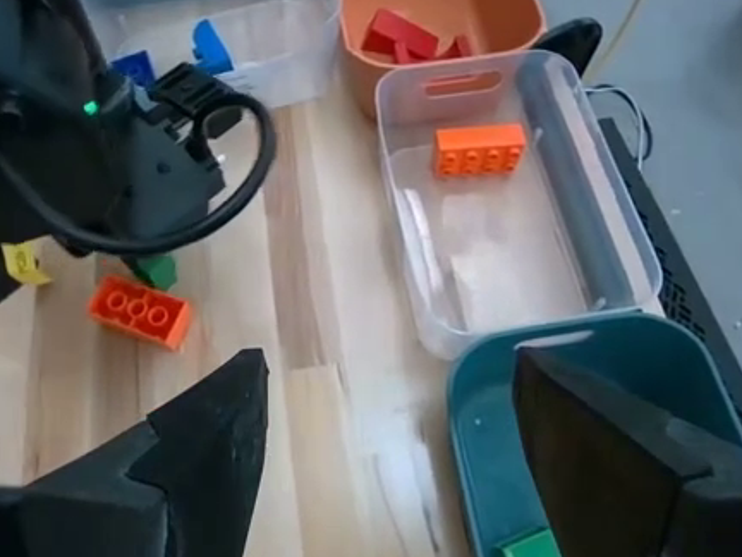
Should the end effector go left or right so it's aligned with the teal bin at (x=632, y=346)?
Right for the teal bin at (x=632, y=346).

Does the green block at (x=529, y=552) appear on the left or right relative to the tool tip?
Looks like right.

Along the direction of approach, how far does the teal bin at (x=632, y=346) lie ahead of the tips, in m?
Something like 0.201 m.

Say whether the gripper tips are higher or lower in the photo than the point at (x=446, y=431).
The gripper tips are higher in the photo.

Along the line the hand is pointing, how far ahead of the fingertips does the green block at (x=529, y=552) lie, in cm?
Looks like 13.6 cm.

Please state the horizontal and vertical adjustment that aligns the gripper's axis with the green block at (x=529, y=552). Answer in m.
Move the gripper 0.097 m to the right and 0.191 m down.

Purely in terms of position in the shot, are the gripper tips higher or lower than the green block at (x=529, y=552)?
In the shot, the gripper tips appear higher than the green block at (x=529, y=552).

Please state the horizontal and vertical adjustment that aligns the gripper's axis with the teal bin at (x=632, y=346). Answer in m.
To line the gripper up with the teal bin at (x=632, y=346) in its own frame, it should move 0.168 m to the right and 0.098 m down.

